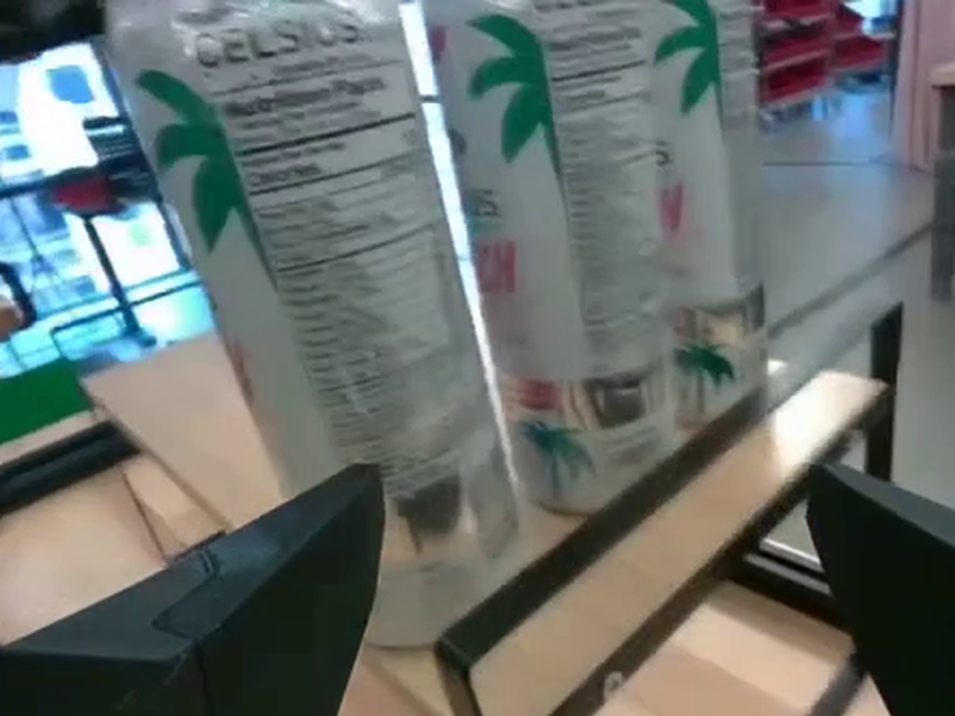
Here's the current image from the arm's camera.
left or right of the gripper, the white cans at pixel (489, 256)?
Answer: Left
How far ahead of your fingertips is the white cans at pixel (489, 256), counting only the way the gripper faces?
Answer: 9.2 cm
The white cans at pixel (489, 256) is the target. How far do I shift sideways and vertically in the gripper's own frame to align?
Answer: Left 2.7 cm; up 2.2 cm
